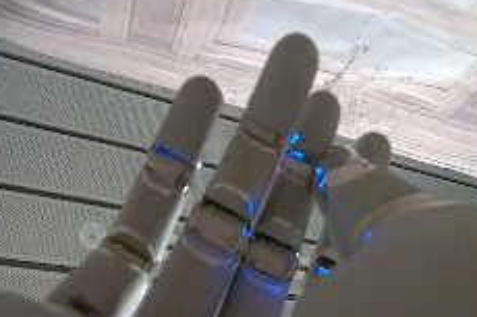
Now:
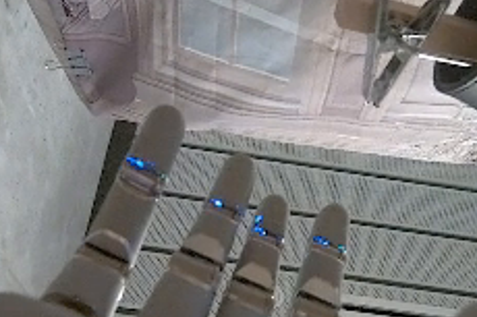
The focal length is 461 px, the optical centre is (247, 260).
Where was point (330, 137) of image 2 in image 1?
[141, 69]
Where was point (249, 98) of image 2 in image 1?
[36, 5]
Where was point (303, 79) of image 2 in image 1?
out of view
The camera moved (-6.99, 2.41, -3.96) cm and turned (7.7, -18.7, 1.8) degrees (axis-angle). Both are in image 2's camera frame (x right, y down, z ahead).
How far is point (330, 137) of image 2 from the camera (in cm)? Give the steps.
Match in image 1: (141, 69)
Lens distortion: small, but non-square pixels can throw off triangulation
Depth ≈ 76.3 cm
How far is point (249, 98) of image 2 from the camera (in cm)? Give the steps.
Match in image 1: (36, 5)
Lens distortion: small, but non-square pixels can throw off triangulation
Depth ≈ 69.8 cm
